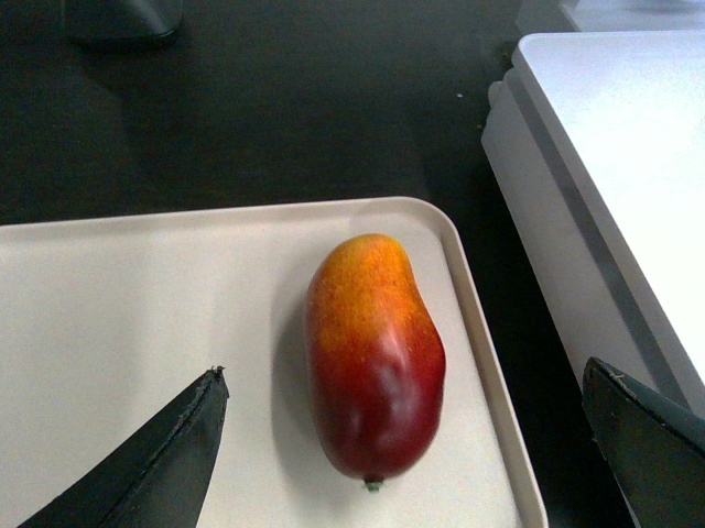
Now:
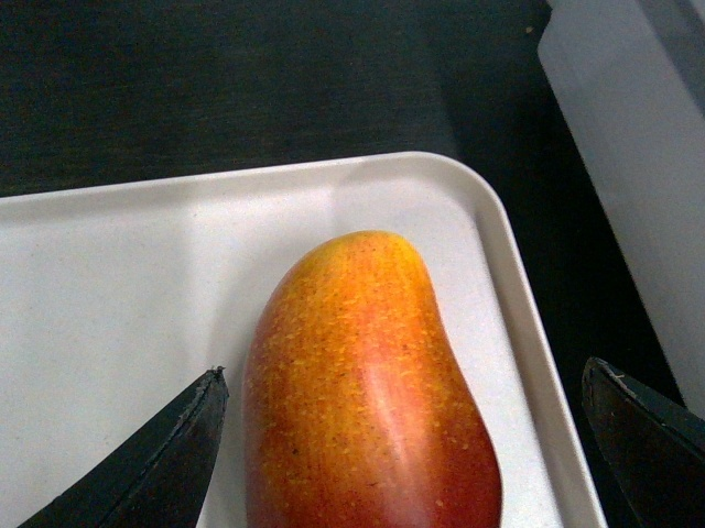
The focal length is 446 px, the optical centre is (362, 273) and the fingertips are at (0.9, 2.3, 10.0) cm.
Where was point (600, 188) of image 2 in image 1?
[514, 220]
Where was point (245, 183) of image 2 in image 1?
[296, 211]
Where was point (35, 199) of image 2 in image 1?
[160, 217]
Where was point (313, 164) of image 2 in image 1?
[338, 202]
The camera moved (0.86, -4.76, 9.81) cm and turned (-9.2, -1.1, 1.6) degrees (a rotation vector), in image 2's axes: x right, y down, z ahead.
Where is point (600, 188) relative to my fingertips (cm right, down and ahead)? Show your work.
Same point in image 1: (514, 220)
Lens distortion: small
Without the rotation = (514, 220) rotated by (9.2, 1.1, -1.6) degrees = (526, 140)
Shift in x = 526 - 600 = -74 px
Pixels from centre = 526 - 362 = 164 px
Depth = (focal length * move right - pixels from centre * move ahead) / shift = (446 * 0.86 - 164 * 9.81) / (-74) = (383.56 - 1608.84) / (-74) = -1225.28 / (-74) = 16.6 cm
Right of the camera = (x - centre x) * depth / focal length = (600 - 362) * 16.6 / 446 = 8.9 cm
Down from the camera = (y - centre y) * depth / focal length = (188 - 273) * 16.6 / 446 = -3.2 cm
Offset = (right, down, depth) - fingertips = (8.9, -3.2, 16.6) - (0.9, 2.3, 10.0) = (8.0, -5.5, 6.6) cm
Between the fingers? no
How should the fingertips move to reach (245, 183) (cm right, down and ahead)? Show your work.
Same point in image 1: (296, 211)
Lens distortion: small
Without the rotation = (296, 211) rotated by (9.2, 1.1, -1.6) degrees = (300, 138)
Shift in x = 300 - 245 = 55 px
Pixels from centre = 300 - 362 = -62 px
Depth = (focal length * move right - pixels from centre * move ahead) / shift = (446 * 0.86 - (-62) * 9.81) / 55 = (383.56 - (-608.22)) / 55 = 991.78 / 55 = 18.0 cm
Right of the camera = (x - centre x) * depth / focal length = (245 - 362) * 18.0 / 446 = -4.7 cm
Down from the camera = (y - centre y) * depth / focal length = (183 - 273) * 18.0 / 446 = -3.6 cm
Offset = (right, down, depth) - fingertips = (-4.7, -3.6, 18.0) - (0.9, 2.3, 10.0) = (-5.6, -5.9, 8.0) cm
Between the fingers? no
